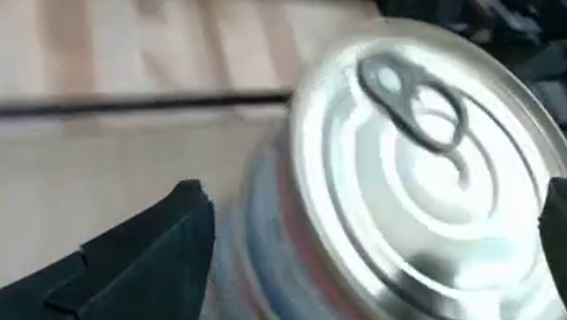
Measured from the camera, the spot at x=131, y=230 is 8.5cm away.
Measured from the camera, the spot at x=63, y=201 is 29.3cm away.
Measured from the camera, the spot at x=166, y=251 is 8.3cm away.
